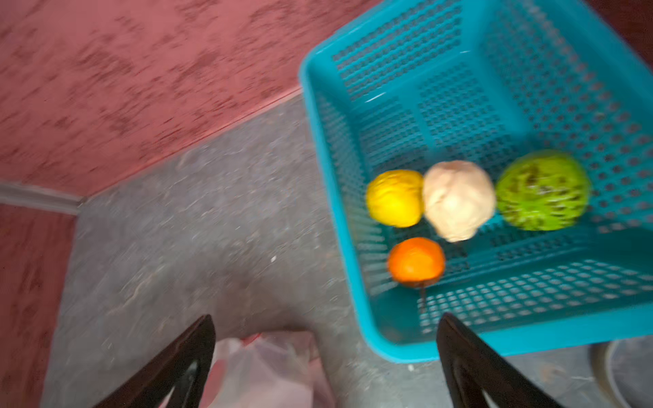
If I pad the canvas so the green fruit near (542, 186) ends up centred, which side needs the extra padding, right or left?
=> right
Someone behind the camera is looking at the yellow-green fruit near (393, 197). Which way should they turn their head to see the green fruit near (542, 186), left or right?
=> right
